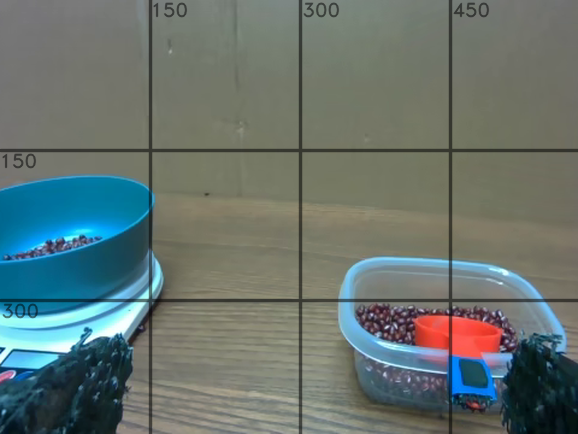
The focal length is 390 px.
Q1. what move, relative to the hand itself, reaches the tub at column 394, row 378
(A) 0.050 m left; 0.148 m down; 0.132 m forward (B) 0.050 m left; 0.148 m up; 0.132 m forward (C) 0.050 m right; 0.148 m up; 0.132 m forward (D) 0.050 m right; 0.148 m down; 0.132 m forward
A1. D

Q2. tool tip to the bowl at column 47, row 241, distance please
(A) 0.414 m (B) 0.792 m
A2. A

